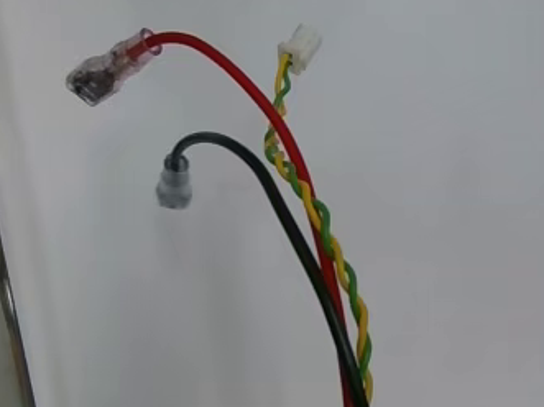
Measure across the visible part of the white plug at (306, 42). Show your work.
True size ≈ 1.0 cm
Endpoints: (291, 58), (318, 31)
Size in the image = √((318 - 291)² + (58 - 31)²) = 38 px
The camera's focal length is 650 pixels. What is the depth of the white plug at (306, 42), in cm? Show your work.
Depth = focal length × true size / size in the image = 650 × 1.0 / 38 = 17.1 cm
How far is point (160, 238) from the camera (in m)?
0.186
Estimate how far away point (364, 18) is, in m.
0.174
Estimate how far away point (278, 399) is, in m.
0.205
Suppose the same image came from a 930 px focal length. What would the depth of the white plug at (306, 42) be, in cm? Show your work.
Depth = focal length × true size / size in the image = 930 × 1.0 / 38 = 24.5 cm
